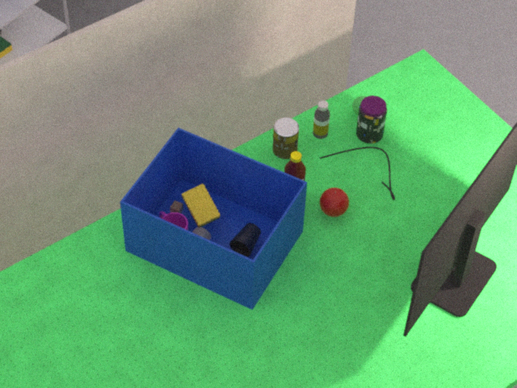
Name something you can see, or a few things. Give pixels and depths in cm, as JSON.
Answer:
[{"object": "can", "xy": [285, 137], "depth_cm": 339.5}, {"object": "sponge", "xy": [200, 205], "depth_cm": 324.2}]

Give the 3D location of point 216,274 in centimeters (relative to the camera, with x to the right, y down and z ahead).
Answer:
(-11.0, 21.2, 310.4)

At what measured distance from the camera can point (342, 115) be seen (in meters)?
3.59

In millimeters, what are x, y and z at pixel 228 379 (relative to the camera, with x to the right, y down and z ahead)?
(-78, 475, 3012)

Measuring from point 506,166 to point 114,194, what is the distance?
1394 mm

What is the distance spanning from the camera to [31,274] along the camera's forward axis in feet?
10.50

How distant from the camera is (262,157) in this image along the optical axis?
3.48 metres

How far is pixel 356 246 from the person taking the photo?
10.776ft

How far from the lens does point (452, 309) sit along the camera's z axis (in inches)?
123.97

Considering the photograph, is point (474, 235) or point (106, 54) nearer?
point (474, 235)

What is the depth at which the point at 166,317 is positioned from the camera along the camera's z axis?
10.252ft

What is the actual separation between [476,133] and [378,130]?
1.034ft

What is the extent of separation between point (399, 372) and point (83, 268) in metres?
0.90

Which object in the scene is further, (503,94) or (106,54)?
(503,94)

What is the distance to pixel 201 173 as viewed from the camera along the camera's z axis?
131.65 inches

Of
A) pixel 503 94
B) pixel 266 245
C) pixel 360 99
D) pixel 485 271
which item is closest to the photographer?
pixel 266 245

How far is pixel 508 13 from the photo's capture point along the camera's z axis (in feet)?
16.49

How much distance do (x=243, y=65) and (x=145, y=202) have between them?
2.684 ft
